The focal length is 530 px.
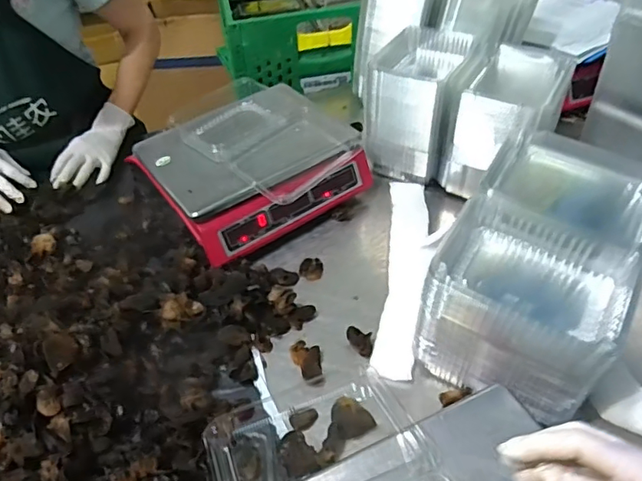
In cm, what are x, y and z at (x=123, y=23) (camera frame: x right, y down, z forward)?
(-37.1, -40.9, 96.8)

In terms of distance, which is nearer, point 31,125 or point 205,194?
point 205,194

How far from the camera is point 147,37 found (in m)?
0.998

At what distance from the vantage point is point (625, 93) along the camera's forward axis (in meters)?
0.790

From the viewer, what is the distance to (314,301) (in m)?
0.726

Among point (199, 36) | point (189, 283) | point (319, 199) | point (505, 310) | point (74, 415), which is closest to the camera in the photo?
point (505, 310)

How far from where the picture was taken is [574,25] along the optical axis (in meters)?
1.054

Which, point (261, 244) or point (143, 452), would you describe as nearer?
point (143, 452)

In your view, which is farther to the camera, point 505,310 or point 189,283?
point 189,283

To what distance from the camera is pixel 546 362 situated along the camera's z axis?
50.1cm

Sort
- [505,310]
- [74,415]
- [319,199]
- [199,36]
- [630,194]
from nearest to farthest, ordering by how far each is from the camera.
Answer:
[505,310]
[74,415]
[630,194]
[319,199]
[199,36]

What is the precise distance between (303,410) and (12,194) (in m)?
0.616

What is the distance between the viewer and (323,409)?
1.986 feet

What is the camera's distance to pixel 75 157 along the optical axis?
2.925 feet

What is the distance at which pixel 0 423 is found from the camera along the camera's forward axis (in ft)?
1.714

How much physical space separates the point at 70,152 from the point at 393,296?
0.607 metres

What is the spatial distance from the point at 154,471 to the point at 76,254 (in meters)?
0.384

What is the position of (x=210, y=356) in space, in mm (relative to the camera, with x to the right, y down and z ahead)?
(-139, 146, 653)

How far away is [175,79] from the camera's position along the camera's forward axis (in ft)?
5.298

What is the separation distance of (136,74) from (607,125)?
0.816 metres

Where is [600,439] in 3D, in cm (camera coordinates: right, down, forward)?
(16.6, 11.9, 32.5)

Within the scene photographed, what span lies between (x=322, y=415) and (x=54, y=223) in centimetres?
55.8

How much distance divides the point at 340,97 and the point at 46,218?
629 mm
